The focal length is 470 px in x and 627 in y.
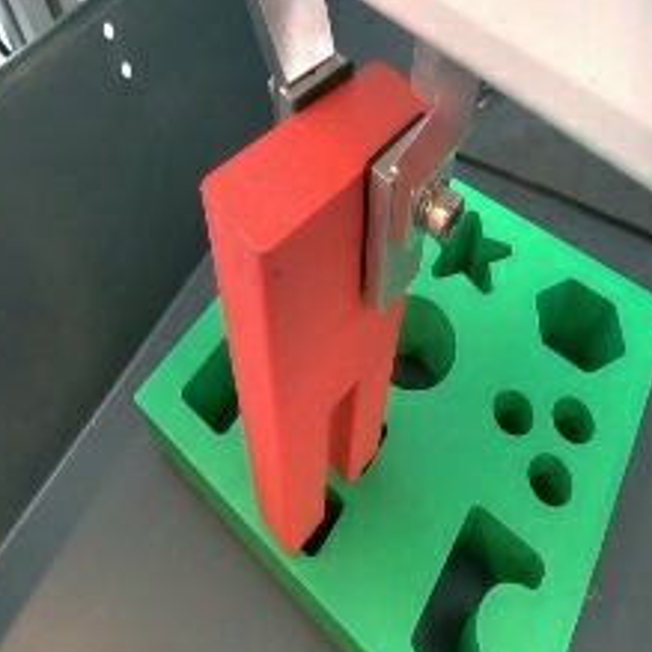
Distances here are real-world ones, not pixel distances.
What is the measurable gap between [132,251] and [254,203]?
0.807ft

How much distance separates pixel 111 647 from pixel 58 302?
0.500ft

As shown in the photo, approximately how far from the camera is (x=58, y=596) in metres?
0.259

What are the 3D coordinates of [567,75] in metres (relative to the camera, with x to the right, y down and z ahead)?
(0.036, -0.028, 0.068)

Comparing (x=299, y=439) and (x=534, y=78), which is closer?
(x=534, y=78)

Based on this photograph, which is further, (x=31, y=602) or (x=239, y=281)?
(x=31, y=602)

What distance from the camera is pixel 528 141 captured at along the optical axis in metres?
0.393

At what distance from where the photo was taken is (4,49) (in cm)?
31.8

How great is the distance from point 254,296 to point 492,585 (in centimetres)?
21.6

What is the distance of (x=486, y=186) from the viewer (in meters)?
0.403

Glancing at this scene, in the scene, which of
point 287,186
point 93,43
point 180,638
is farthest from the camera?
point 93,43

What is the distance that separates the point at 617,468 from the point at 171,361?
0.244 m

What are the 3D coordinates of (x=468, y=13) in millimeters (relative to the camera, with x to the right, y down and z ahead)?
(23, -38, 75)

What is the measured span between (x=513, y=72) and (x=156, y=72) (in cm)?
29.9

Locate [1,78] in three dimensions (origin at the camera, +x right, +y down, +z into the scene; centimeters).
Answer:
(-17.1, -9.8, 24.5)

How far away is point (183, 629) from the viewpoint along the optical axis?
0.250 meters

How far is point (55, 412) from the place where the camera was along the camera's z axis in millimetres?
289

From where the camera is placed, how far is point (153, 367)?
0.328 metres

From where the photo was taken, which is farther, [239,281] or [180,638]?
[180,638]

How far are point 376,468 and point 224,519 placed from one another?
9.4cm

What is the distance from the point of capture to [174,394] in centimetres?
26.0

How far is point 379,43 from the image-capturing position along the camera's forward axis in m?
0.433

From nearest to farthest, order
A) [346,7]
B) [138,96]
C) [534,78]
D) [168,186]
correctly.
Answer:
[534,78], [138,96], [168,186], [346,7]
